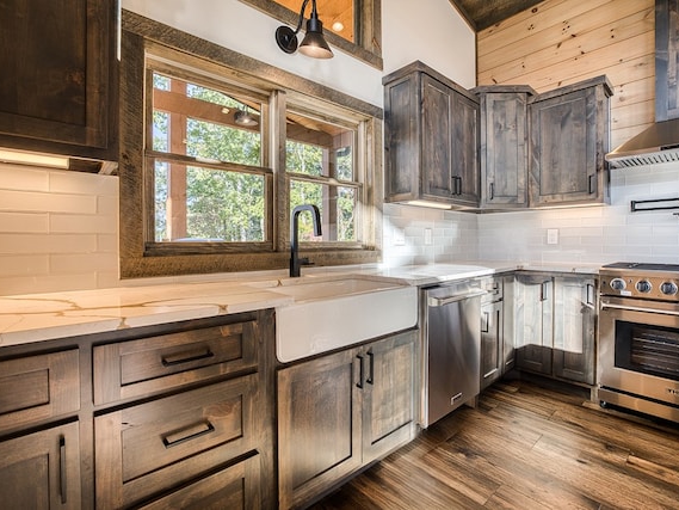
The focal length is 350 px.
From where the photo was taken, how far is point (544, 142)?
2812mm

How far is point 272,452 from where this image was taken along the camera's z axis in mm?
1291

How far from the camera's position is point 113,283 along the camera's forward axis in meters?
1.52

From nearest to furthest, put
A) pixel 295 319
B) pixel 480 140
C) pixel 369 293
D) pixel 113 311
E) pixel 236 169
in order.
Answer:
pixel 113 311, pixel 295 319, pixel 369 293, pixel 236 169, pixel 480 140

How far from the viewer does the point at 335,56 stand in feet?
7.58

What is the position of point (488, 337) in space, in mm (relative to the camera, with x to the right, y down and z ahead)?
(1045, 574, 2388)

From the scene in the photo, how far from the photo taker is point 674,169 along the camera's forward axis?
2438mm

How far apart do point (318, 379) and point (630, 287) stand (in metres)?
2.07

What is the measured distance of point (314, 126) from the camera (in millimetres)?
2390

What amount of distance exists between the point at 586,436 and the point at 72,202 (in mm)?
2849

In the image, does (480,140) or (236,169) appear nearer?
(236,169)

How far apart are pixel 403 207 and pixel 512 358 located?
4.80ft

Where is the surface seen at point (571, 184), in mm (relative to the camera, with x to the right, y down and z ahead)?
(1843, -561, 2691)

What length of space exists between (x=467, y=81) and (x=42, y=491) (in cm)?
404

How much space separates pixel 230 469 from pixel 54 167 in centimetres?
131

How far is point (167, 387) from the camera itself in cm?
105

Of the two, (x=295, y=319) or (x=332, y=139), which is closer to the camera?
(x=295, y=319)

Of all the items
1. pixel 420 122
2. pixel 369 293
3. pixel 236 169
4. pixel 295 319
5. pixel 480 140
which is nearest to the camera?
pixel 295 319

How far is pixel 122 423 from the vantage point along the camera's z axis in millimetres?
976

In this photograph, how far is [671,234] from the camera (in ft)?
8.09

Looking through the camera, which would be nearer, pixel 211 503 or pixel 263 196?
pixel 211 503

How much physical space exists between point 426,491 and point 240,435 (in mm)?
945

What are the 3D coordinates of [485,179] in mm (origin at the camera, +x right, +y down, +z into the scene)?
(1259, -649, 2946)
